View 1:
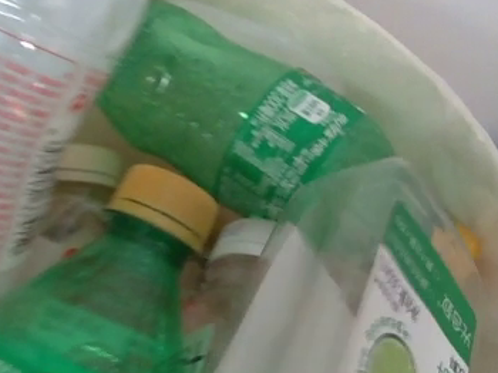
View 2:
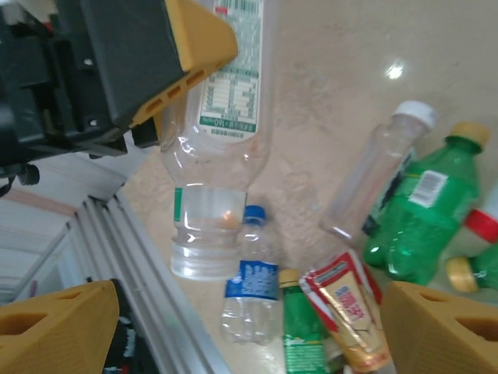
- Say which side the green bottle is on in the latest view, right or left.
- right
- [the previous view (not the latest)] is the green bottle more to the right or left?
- left
